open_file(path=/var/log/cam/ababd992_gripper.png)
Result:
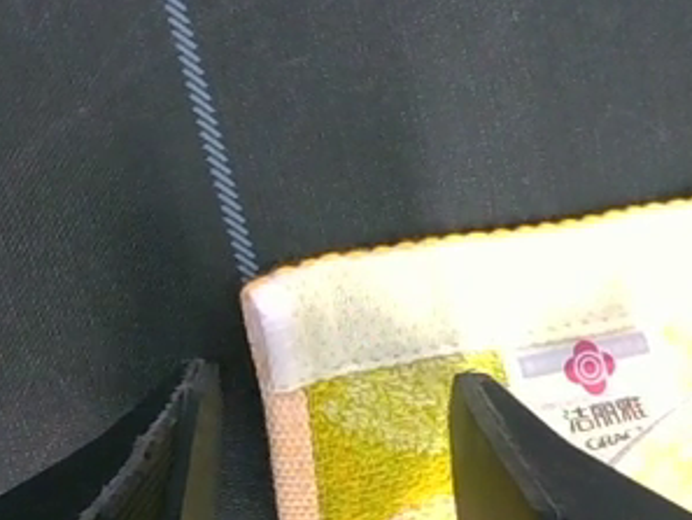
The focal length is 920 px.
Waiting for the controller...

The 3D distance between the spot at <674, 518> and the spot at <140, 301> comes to 0.094 m.
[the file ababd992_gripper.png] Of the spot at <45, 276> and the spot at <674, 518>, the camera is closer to the spot at <674, 518>.
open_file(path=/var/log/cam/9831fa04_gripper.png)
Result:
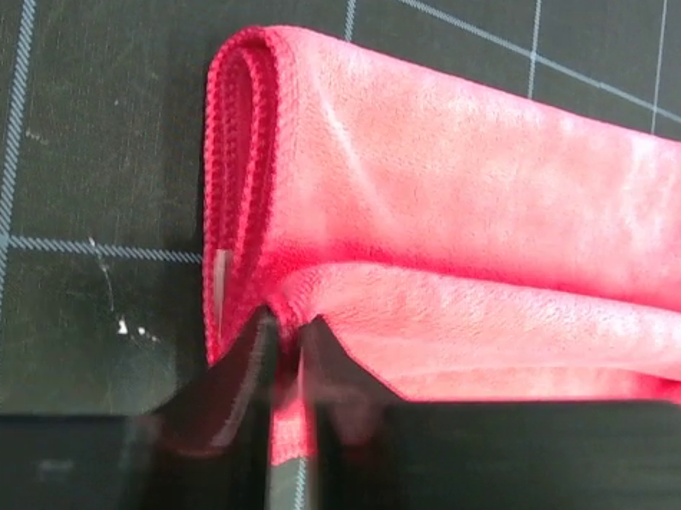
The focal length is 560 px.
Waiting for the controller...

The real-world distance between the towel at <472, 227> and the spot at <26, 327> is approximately 0.161 m.
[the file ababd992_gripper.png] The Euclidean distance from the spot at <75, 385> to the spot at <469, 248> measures 0.069 m.
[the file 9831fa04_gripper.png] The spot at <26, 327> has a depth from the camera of 0.147 m.
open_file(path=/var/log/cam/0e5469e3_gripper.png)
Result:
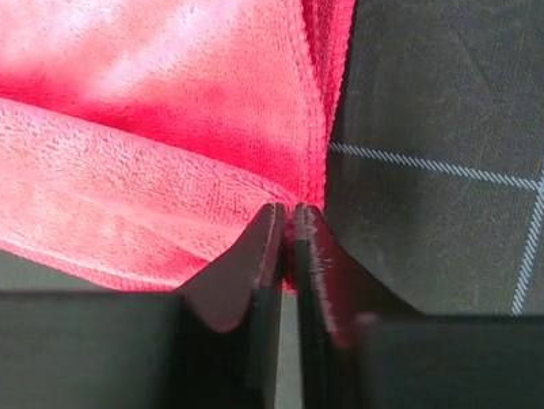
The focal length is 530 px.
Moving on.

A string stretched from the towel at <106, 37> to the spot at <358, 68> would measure 0.090 m.
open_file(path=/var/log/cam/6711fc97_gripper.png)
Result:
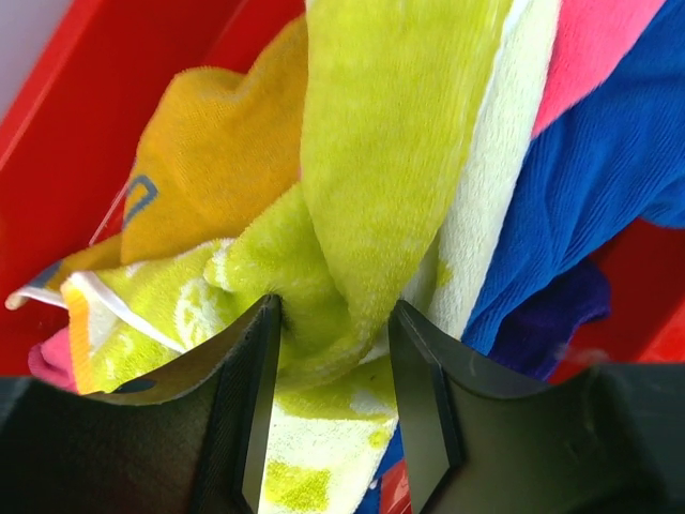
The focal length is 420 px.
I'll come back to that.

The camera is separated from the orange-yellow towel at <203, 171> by 0.198 m.
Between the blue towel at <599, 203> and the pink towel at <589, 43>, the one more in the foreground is the pink towel.
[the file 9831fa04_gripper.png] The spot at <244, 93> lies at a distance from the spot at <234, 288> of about 0.057 m.
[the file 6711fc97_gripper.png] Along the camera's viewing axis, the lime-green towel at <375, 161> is 0.127 m out.
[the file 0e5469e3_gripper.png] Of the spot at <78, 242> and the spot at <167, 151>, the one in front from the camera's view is the spot at <167, 151>.
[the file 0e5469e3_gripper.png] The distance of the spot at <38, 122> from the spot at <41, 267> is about 0.081 m.
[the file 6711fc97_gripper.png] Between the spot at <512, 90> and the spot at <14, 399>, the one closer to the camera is the spot at <14, 399>.
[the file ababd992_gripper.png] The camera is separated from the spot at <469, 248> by 0.156 m.
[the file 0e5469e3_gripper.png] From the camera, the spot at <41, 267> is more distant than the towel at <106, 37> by 0.045 m.
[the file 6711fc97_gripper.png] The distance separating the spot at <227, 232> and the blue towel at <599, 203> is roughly 0.156 m.
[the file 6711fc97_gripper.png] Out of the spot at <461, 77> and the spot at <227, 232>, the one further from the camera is the spot at <227, 232>.
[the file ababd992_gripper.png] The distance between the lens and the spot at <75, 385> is 0.149 m.
